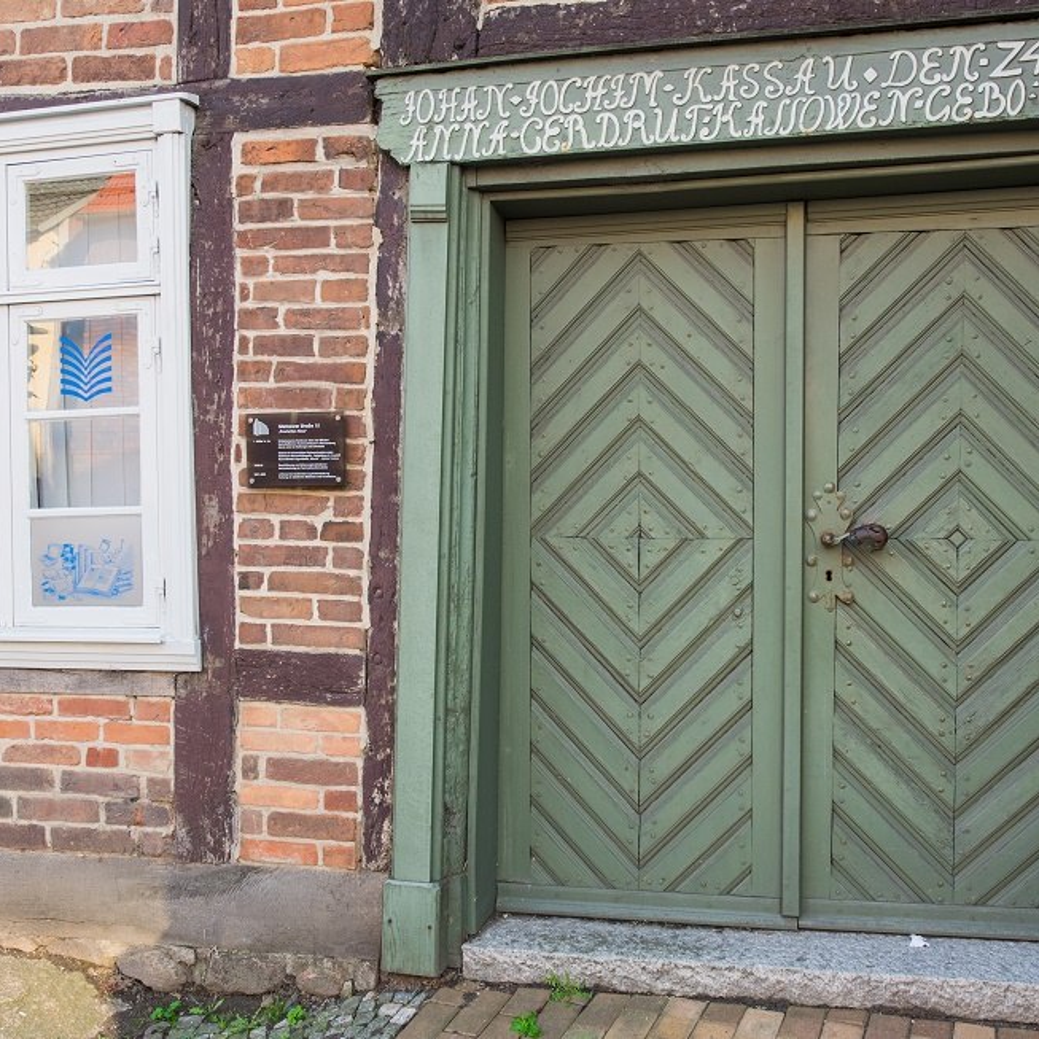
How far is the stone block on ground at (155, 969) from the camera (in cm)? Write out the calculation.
Edge pixels: (115, 962), (193, 972)
Actual size: about 25.8 cm
Size in the image = sqrt((193 - 115)^2 + (972 - 962)^2) = 79 px
Focal length: about 1080 px
Depth = focal length * actual size / size in the image = 1080 * 25.8 / 79 = 352.7 cm
